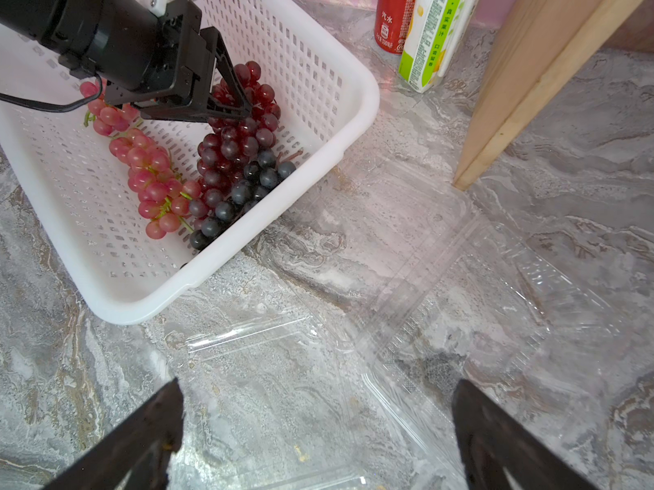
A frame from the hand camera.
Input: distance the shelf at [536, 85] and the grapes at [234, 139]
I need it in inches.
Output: Close to 10 in.
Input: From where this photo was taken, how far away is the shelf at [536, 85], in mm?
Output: About 176 mm.
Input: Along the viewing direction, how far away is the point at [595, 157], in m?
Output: Close to 0.31 m.
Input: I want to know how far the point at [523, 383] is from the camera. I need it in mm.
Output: It's 259 mm away.
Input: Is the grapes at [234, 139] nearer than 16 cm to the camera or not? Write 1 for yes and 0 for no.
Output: 0
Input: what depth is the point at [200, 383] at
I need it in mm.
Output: About 266 mm from the camera.
